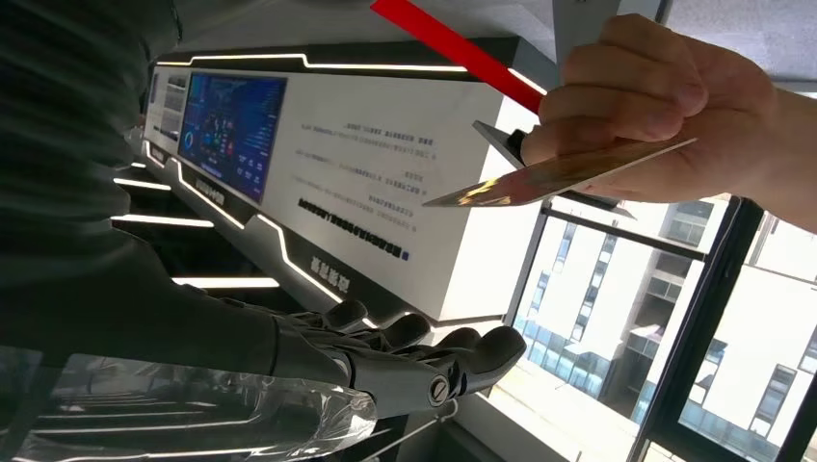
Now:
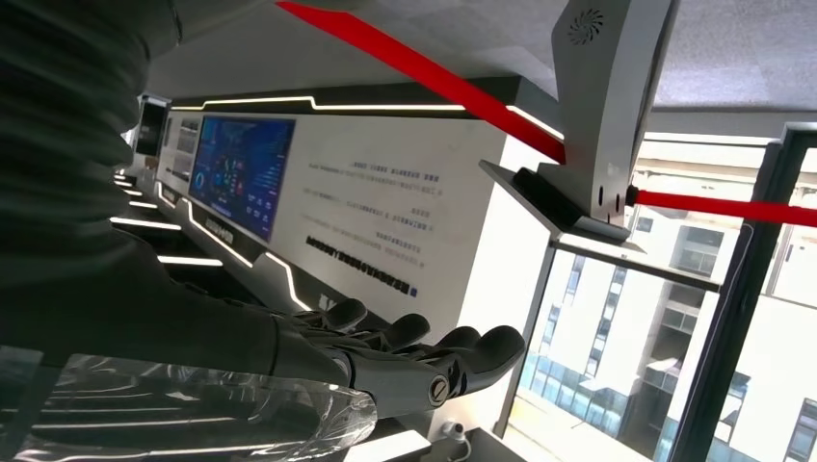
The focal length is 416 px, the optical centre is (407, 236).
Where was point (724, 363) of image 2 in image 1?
[703, 332]
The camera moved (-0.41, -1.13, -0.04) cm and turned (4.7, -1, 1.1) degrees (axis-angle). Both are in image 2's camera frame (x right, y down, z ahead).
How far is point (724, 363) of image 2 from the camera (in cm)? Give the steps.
Same point in image 1: (703, 332)
Lens distortion: small
Without the rotation = (703, 332) rotated by (-4.7, 1, -1.1) degrees = (723, 364)
Disparity in x = 723 - 724 = -1 px, too small to triangulate
Depth ≈ 274.9 cm
